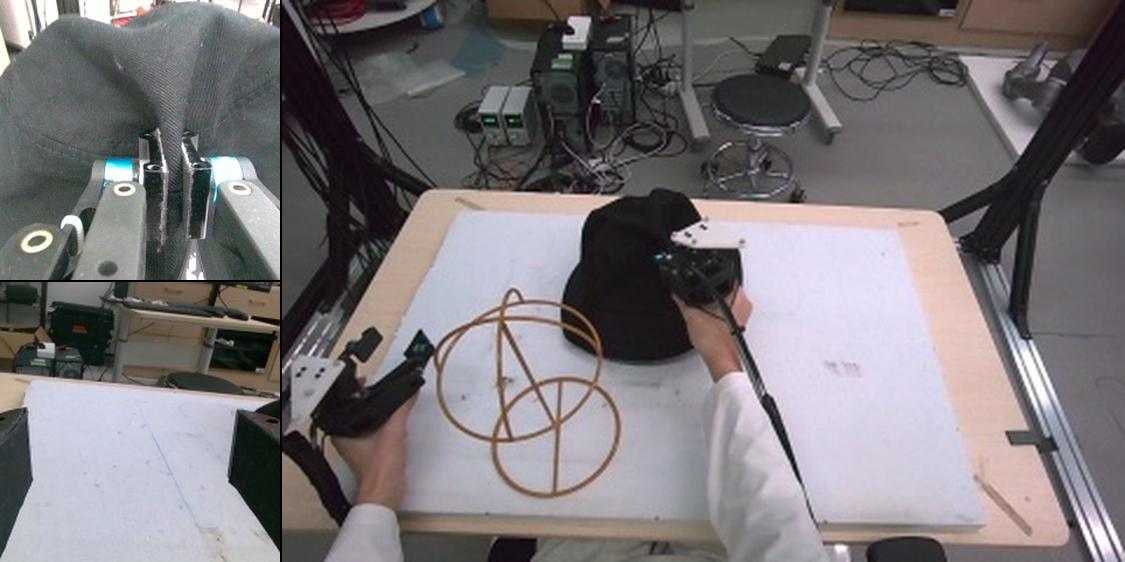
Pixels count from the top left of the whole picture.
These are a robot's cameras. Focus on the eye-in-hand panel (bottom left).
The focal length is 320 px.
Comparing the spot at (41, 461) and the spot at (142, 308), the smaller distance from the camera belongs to the spot at (41, 461).
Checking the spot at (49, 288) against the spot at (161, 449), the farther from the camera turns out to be the spot at (49, 288).
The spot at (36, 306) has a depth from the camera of 2.95 m.
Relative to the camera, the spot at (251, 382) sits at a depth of 3.04 m.
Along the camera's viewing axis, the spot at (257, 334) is 2.90 m out.
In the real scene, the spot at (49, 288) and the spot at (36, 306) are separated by 0.21 m, point to point.
